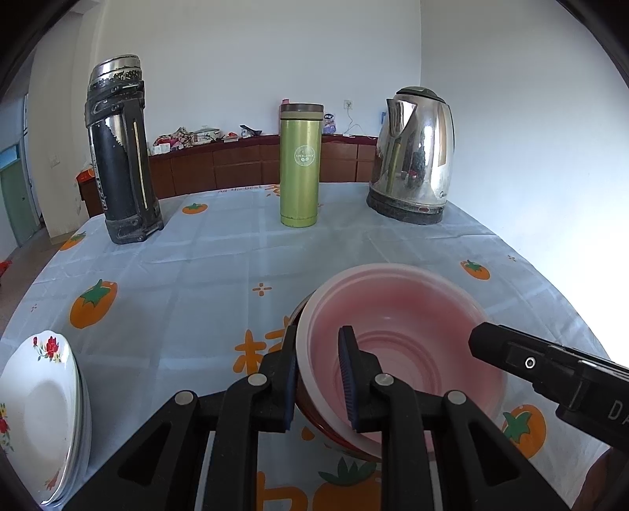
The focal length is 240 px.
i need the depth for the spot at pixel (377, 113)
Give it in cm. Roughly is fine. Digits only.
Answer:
201
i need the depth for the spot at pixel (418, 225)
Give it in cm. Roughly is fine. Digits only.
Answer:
39
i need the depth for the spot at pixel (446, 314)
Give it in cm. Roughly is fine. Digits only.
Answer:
14
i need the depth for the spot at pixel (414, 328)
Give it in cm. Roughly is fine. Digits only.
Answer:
15
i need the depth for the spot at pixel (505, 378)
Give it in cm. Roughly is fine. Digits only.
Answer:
9
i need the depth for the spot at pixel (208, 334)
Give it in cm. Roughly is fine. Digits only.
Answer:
20
